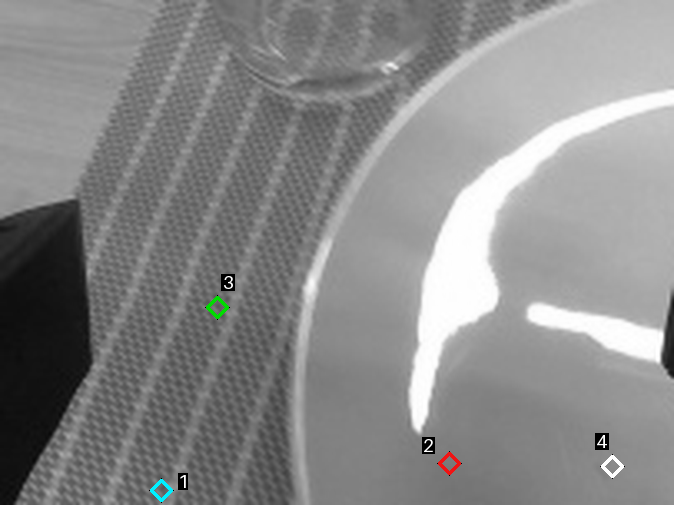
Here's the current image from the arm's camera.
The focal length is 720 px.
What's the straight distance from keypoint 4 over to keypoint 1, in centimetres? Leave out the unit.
9.2
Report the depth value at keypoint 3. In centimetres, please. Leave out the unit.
17.0
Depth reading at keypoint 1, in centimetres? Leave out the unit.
15.4
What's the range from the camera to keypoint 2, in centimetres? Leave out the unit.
14.8
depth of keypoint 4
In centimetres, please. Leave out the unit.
14.8
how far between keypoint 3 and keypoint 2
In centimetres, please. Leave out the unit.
6.2
